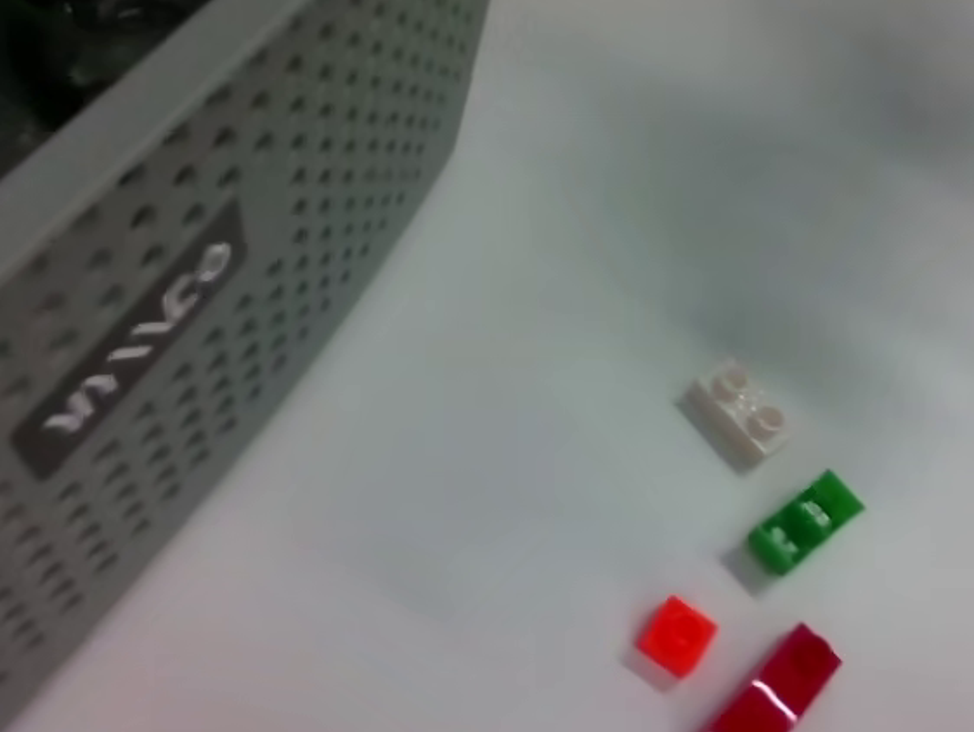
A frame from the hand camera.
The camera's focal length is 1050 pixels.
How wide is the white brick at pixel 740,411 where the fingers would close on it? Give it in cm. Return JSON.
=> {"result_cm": 1.7}
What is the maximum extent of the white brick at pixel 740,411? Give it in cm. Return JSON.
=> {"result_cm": 3.0}
